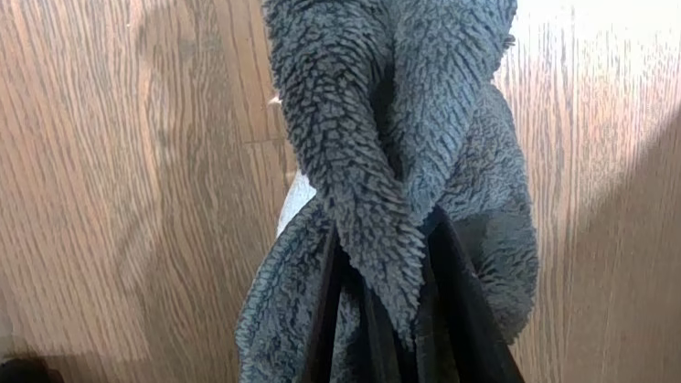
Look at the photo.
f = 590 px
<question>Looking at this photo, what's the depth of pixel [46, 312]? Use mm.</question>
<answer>Roughly 511 mm</answer>
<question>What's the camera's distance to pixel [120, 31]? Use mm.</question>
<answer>Roughly 433 mm</answer>
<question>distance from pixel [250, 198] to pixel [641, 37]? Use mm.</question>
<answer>Roughly 321 mm</answer>
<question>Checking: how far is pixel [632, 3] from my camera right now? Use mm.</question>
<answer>Roughly 433 mm</answer>
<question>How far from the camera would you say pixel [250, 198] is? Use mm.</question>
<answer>Roughly 476 mm</answer>
